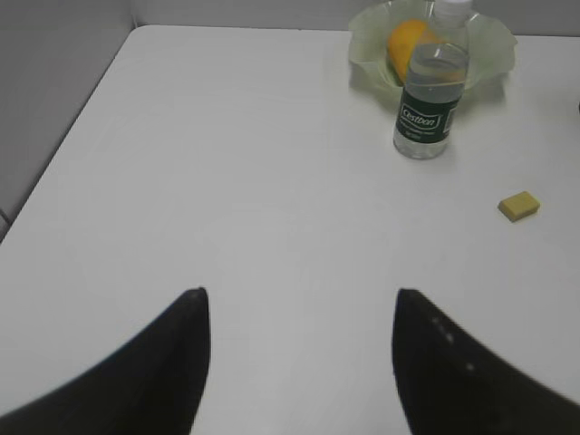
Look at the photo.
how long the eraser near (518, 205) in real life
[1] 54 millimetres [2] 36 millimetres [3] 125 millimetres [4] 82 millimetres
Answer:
2
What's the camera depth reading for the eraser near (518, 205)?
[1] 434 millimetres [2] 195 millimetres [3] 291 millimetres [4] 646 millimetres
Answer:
1
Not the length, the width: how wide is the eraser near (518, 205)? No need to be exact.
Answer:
23 millimetres
